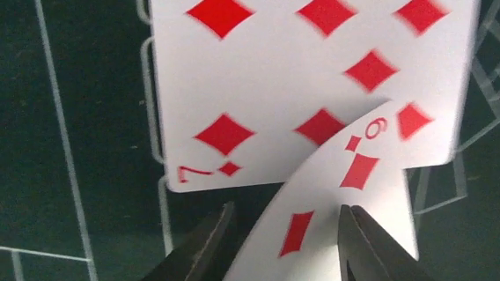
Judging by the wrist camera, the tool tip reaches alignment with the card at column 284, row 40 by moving up.
